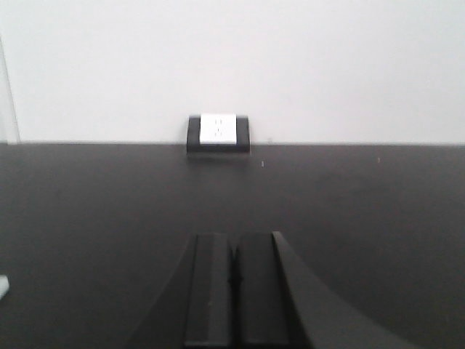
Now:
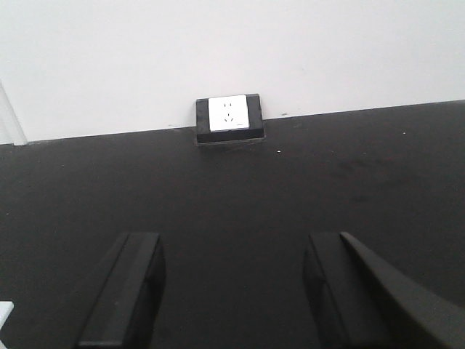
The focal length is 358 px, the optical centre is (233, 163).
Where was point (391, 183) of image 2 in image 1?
[367, 192]
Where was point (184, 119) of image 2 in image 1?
[176, 134]
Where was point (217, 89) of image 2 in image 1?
[211, 109]
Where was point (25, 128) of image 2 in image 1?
[20, 126]
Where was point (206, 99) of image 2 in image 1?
[199, 117]
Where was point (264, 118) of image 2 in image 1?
[251, 139]
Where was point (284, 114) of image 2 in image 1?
[270, 138]
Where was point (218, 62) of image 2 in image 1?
[214, 83]
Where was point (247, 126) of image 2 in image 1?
[234, 141]
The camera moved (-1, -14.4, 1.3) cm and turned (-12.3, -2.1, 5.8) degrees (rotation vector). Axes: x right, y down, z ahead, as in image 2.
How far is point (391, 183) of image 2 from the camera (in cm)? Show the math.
Same point in image 1: (367, 192)
Lens distortion: small
Corrected for the turn = (367, 192) rotated by (12.3, 2.1, -5.8) degrees = (382, 100)
Disparity in y = 100 − 183 = -83 px
Pixels from centre = 100 − 163 = -63 px
Depth = (focal length × move down − pixels from centre × move ahead) ÷ disparity = (358 × (-14.4) − (-63) × 1.3) ÷ (-83) = (-5155.2 − (-81.9)) ÷ (-83) = -5073.3 ÷ (-83) = 61.1 cm
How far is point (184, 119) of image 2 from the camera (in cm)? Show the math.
Same point in image 1: (176, 134)
Lens distortion: small
Corrected for the turn = (176, 134) rotated by (12.3, 2.1, -5.8) degrees = (181, 60)
Disparity in y = 60 − 119 = -59 px
Pixels from centre = 60 − 163 = -103 px
Depth = (focal length × move down − pixels from centre × move ahead) ÷ disparity = (358 × (-14.4) − (-103) × 1.3) ÷ (-59) = (-5155.2 − (-133.9)) ÷ (-59) = -5021.3 ÷ (-59) = 85.1 cm
